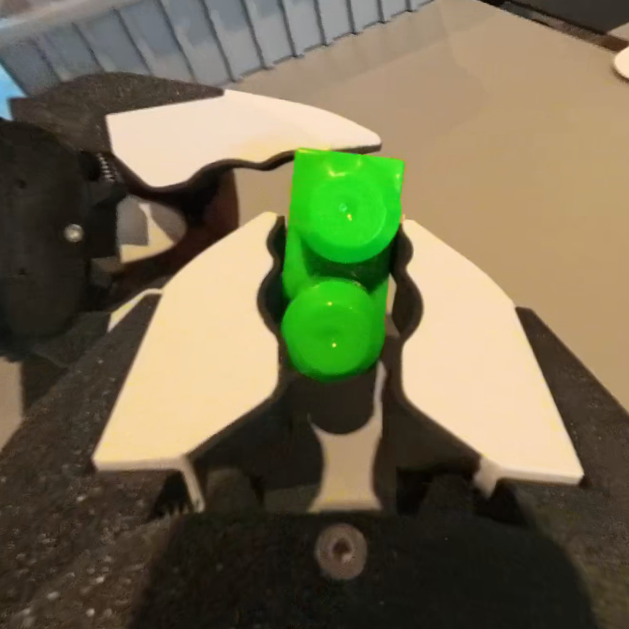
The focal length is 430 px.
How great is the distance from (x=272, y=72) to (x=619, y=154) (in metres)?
0.293

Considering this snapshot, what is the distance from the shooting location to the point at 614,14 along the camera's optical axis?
1.014 feet

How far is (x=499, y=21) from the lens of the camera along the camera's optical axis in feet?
1.124

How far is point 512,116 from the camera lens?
0.269m

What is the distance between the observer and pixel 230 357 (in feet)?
0.269

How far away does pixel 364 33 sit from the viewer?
1.253 ft

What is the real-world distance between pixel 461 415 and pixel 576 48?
0.362 metres

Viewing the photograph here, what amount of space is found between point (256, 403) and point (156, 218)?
127mm

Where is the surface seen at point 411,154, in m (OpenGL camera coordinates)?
(0.065, 0.107, -0.270)

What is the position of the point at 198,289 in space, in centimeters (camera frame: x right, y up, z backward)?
(-2.5, 0.6, -9.7)

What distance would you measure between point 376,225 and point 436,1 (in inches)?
16.73

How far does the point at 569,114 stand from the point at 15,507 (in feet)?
1.061

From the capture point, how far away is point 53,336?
0.162m

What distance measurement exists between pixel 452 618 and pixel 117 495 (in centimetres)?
4.4

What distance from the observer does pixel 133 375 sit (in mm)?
79

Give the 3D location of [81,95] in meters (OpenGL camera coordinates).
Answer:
(-0.077, 0.074, -0.139)

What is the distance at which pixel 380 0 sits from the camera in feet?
1.206

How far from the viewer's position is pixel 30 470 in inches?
2.64
